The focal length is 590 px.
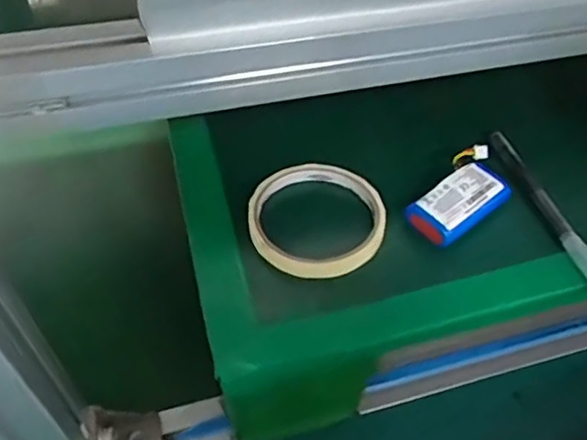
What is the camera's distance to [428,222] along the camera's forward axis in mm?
370

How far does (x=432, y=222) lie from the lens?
36.8cm

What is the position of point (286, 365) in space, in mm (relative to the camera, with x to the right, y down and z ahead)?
(-4, 81, 328)

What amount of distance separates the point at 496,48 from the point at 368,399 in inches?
10.25

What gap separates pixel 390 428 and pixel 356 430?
0.087 feet

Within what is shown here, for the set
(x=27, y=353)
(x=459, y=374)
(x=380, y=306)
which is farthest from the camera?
(x=459, y=374)

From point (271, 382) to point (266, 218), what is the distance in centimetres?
14.8

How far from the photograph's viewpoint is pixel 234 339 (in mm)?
329

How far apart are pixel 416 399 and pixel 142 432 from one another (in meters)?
0.19

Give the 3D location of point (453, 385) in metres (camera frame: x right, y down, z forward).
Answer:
(0.118, 0.122, 0.427)

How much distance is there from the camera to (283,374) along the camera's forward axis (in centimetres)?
33.3

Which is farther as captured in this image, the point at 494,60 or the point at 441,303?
the point at 494,60

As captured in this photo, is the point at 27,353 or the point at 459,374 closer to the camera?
the point at 27,353

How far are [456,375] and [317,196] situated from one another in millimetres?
168

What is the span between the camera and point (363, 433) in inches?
15.76

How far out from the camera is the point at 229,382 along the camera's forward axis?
32.3 centimetres

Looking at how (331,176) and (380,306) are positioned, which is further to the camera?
(331,176)

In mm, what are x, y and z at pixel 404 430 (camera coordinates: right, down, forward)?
(78, 147, 410)

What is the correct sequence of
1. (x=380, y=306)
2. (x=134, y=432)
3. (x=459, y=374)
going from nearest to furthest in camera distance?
(x=380, y=306)
(x=134, y=432)
(x=459, y=374)

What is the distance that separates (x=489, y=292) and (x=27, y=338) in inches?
10.09

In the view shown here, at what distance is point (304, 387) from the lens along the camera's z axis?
356 millimetres

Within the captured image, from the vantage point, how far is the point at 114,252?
22.12 inches

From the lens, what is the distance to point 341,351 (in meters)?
0.34
